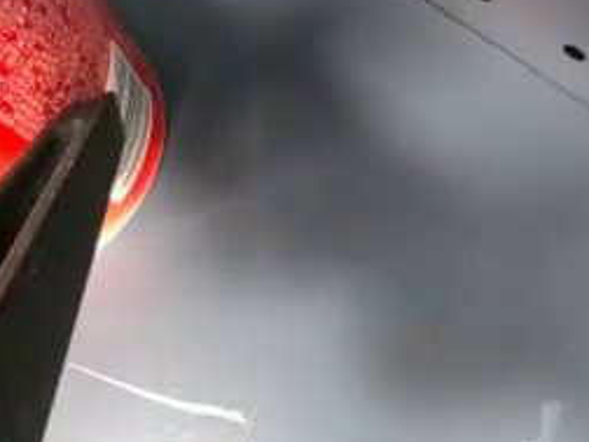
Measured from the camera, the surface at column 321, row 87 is 19.0 cm away.
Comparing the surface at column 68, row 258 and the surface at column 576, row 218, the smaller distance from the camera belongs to the surface at column 68, row 258.
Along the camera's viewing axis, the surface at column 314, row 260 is 18.6 cm out.
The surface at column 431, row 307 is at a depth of 18.5 cm.
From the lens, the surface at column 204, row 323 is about 18.9 cm away.
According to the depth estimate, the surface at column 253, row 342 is 18.6 cm from the camera.
